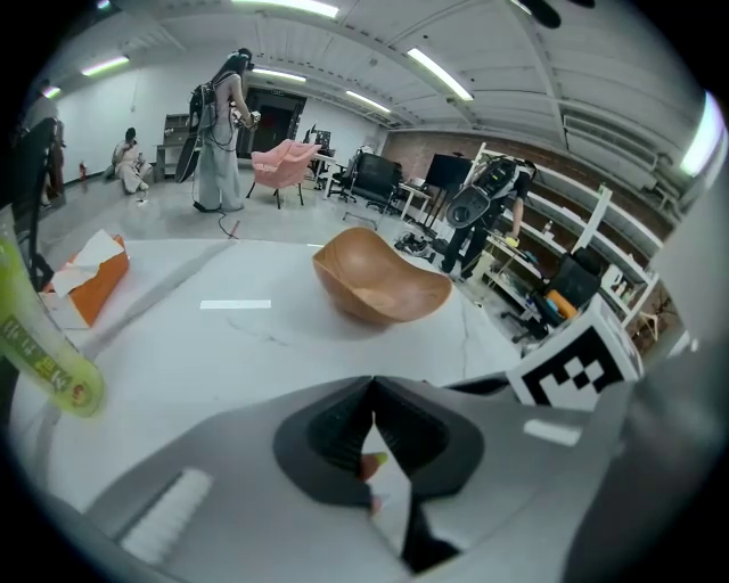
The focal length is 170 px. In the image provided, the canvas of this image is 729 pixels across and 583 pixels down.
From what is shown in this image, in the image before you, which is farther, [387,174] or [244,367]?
[387,174]

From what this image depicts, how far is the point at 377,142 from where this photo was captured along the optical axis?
4358mm

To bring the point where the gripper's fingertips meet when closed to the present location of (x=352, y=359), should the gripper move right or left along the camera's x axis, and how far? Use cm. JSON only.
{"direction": "left", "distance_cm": 3.1}

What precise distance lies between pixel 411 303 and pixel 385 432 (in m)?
0.248

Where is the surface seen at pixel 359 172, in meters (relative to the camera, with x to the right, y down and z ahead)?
(-0.139, -1.609, 2.039)

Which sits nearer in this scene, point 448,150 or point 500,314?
point 500,314

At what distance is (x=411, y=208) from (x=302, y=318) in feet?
15.119

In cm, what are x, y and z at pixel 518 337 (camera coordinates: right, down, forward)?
(140.6, 43.5, 129.1)

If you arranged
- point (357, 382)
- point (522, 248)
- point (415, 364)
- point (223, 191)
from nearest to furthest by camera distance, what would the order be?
point (357, 382), point (415, 364), point (223, 191), point (522, 248)

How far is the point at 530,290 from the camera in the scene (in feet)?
6.787

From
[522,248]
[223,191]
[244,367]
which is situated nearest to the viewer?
[244,367]

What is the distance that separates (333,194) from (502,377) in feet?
13.329

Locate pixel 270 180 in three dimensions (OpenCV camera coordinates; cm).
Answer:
(-113.7, -128.0, 160.7)

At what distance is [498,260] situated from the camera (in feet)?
8.054

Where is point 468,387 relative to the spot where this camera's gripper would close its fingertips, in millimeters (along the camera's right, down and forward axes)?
(102, 54, 51)

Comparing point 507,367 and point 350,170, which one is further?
point 350,170

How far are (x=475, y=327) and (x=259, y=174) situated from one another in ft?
8.072

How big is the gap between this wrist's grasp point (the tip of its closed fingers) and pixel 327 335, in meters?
0.145

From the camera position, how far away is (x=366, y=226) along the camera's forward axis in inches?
90.75

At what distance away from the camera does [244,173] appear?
9.643 feet

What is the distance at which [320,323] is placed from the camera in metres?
0.249

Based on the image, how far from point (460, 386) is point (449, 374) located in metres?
0.092

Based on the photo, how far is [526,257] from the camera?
1.773 m

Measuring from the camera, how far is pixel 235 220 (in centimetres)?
126.5

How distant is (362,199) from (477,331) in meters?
4.145

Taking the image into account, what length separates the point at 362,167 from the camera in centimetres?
204.0

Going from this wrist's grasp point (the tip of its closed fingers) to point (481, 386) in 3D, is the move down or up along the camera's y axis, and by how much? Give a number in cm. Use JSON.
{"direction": "down", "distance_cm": 4.9}
